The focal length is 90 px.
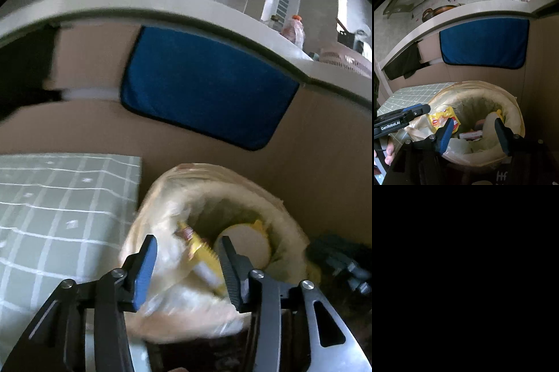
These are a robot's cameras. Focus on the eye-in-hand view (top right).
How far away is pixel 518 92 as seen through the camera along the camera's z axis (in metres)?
0.36

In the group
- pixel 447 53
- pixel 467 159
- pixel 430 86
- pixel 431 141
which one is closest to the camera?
pixel 431 141

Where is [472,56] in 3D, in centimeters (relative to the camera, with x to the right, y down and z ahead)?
(2.1, -14.9, 34.3)

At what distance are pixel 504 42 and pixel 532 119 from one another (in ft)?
1.21

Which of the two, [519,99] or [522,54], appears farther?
[519,99]

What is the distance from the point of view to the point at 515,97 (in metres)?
0.20

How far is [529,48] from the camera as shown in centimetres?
23.9

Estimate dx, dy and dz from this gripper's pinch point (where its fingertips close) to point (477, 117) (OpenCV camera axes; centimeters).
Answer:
(2.7, 4.8, 17.5)

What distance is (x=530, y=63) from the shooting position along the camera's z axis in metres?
0.27

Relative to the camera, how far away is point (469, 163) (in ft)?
0.31

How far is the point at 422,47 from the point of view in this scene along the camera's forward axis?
0.39 m

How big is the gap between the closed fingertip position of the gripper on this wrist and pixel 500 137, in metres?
0.05

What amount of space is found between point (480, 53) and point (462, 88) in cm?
16.2

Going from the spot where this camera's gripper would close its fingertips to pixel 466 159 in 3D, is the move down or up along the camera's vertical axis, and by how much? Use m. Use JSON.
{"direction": "down", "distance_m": 0.053}

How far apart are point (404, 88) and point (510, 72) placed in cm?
76.4

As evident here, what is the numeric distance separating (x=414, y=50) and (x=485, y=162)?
0.56 meters

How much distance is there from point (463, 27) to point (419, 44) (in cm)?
25.7

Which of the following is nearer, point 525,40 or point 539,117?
point 525,40

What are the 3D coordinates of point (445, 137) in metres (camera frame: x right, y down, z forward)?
(-0.022, 0.045, 0.080)

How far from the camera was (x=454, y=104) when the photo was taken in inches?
10.80

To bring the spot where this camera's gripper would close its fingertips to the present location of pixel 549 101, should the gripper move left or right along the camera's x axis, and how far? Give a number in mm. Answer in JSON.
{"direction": "right", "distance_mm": 251}

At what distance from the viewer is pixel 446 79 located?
456 mm

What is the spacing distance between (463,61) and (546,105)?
373 mm

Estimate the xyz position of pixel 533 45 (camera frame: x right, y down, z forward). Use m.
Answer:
(0.246, -0.183, 0.221)

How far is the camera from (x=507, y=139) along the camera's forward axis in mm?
67

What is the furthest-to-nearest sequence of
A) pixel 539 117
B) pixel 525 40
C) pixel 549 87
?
1. pixel 539 117
2. pixel 525 40
3. pixel 549 87

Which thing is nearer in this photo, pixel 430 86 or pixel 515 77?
pixel 515 77
